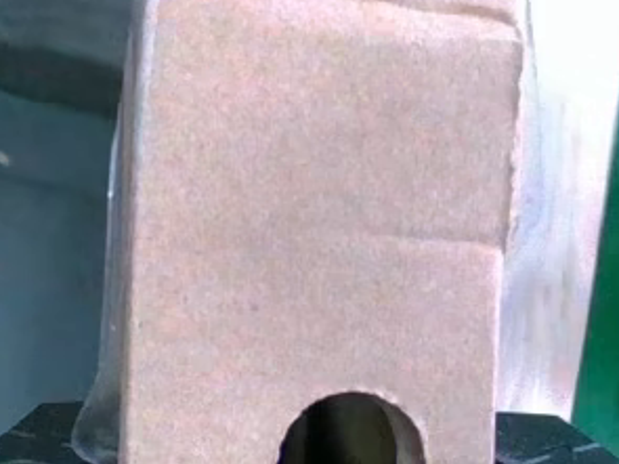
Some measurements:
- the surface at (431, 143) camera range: 12cm
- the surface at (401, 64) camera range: 12cm
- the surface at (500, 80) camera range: 12cm
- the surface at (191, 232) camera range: 11cm
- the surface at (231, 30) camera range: 12cm
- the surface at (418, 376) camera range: 12cm
